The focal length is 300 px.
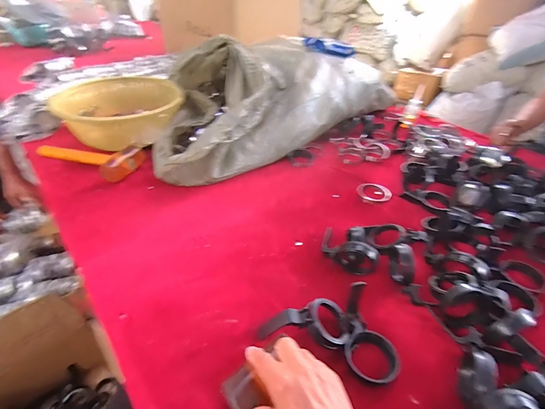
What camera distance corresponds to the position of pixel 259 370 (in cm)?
33.5

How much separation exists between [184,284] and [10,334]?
657 millimetres

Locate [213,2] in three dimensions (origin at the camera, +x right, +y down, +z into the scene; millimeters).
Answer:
(-279, -952, 1420)

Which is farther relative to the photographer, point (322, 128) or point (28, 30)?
point (28, 30)

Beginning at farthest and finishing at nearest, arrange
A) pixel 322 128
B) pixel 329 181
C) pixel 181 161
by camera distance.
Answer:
pixel 322 128
pixel 329 181
pixel 181 161

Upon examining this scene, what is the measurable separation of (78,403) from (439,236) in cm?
120.5

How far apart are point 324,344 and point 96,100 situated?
1163 mm

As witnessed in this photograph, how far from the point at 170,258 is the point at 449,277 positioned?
51.3 centimetres

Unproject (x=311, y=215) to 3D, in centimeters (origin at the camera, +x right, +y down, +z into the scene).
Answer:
(8.9, 2.5, 69.4)

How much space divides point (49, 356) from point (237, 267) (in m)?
0.825

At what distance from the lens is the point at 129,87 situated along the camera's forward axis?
3.865 ft

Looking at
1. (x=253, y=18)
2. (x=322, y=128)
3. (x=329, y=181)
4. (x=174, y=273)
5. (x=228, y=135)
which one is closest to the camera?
(x=174, y=273)

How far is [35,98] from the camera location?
104.3cm

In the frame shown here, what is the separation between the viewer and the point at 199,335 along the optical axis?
45.2 cm

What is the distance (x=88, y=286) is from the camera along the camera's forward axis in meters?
0.508

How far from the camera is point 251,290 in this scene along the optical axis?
53.1 centimetres

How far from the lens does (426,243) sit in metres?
0.583

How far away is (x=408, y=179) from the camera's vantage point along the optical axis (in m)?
0.794

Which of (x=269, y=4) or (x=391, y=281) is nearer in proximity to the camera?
(x=391, y=281)

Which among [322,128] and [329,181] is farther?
[322,128]

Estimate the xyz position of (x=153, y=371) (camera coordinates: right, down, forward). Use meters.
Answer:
(-0.162, 0.226, 0.408)

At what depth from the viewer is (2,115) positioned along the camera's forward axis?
1.015m

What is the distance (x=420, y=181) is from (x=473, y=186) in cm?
12.0
